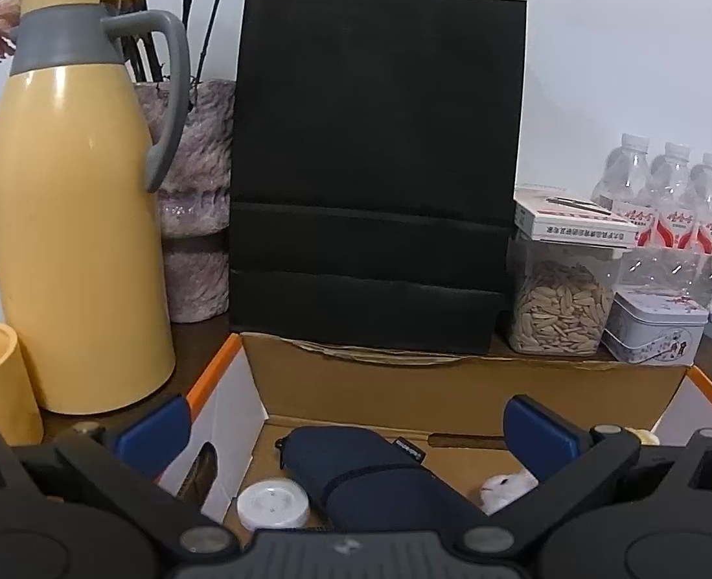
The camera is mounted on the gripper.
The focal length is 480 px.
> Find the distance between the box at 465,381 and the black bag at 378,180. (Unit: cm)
19.5 cm
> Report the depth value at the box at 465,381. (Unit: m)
0.308 m
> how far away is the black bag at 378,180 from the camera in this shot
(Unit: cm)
41.4 cm
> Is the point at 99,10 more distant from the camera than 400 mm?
no
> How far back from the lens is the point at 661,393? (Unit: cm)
29.8 cm
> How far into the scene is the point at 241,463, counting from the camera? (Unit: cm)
27.7 cm
